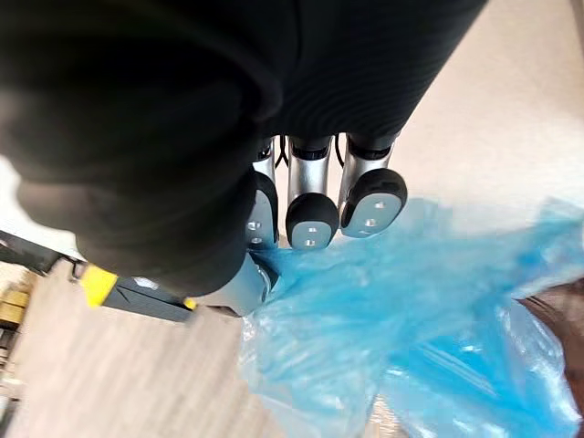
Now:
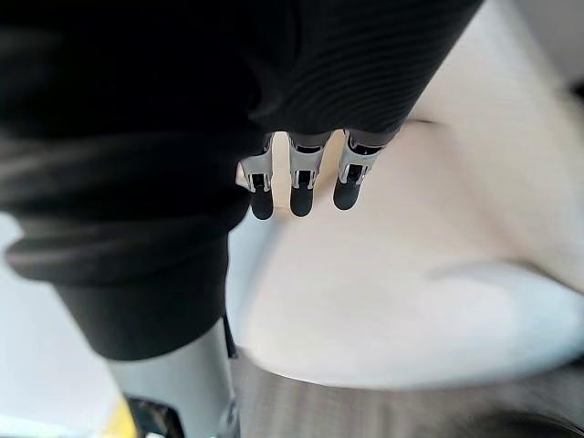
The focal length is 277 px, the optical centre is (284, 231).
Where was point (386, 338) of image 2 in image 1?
hidden
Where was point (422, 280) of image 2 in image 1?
[471, 135]
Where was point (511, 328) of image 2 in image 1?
[553, 201]
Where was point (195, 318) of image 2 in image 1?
on the gripper
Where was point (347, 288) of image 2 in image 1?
hidden
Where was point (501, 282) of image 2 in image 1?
[571, 145]
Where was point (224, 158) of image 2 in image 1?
on the gripper
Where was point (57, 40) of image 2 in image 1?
on the gripper
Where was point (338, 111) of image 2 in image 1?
on the gripper
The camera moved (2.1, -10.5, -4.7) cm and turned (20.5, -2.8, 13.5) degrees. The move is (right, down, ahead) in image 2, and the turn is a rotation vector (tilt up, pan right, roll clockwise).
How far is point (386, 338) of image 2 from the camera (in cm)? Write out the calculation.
In image 1: hidden, so can't triangulate
Depth ≈ 38.3 cm
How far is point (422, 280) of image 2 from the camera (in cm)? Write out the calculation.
In image 1: (471, 135)
Lens distortion: small
Corrected for the turn = (471, 135) rotated by (-20.5, 2.8, -13.5) degrees = (460, 196)
Shift in y = 196 - 280 = -84 px
Pixels from centre = 196 - 231 = -35 px
Depth = (focal length · move down - pixels from centre · move ahead) / shift = (277 · (-10.5) - (-35) · (-4.7)) / (-84) = (-2908.5 - 164.5) / (-84) = -3073 / (-84) = 36.6 cm
